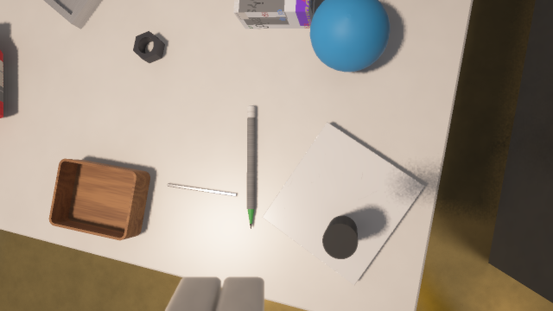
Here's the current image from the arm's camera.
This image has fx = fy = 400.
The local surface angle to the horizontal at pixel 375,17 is 39 degrees.
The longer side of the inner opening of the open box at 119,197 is 0.080 m.
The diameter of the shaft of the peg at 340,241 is 0.025 m.
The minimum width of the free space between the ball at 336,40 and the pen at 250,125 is 0.076 m.
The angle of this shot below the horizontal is 78 degrees.
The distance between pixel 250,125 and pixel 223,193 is 0.070 m.
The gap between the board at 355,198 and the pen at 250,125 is 0.010 m.
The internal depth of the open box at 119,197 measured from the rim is 0.024 m.
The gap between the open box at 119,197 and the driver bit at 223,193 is 0.021 m.
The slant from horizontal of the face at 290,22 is 90 degrees.
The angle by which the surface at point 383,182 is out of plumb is 90 degrees.
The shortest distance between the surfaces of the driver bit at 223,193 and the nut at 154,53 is 0.125 m.
